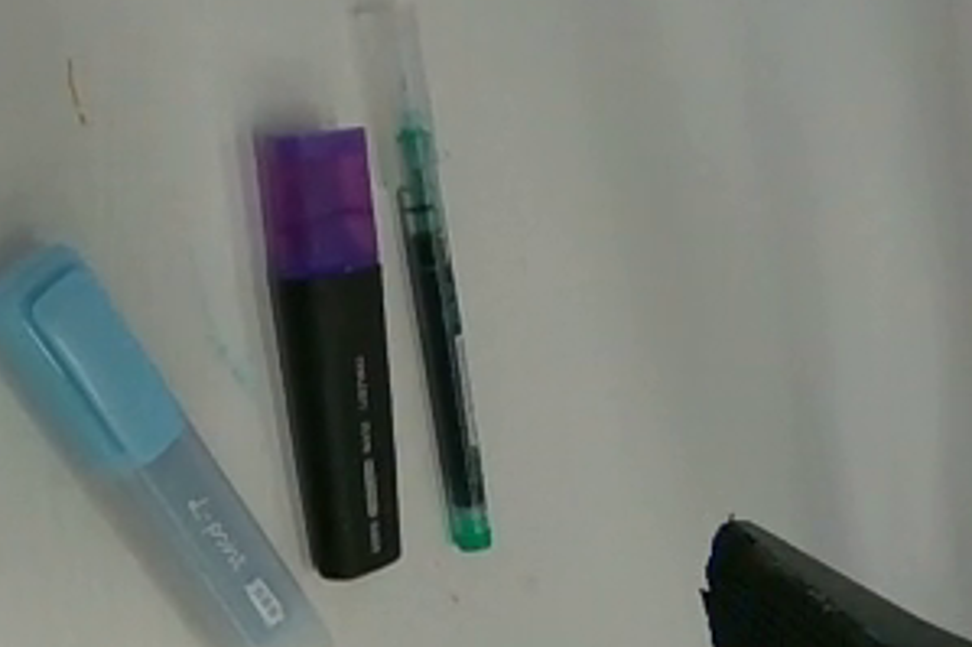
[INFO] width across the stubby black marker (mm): 25
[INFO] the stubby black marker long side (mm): 103
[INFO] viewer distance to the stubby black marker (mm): 286
